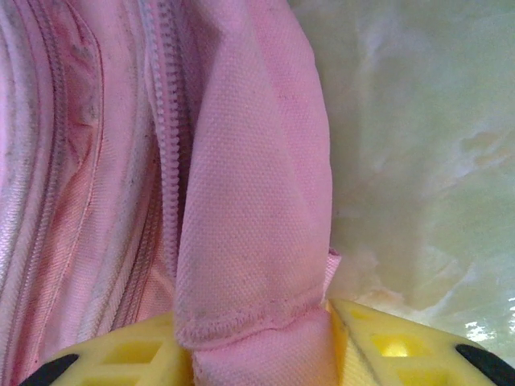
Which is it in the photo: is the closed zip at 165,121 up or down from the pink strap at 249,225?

up

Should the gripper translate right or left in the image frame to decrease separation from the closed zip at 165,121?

left

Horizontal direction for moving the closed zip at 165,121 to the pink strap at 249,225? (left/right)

right

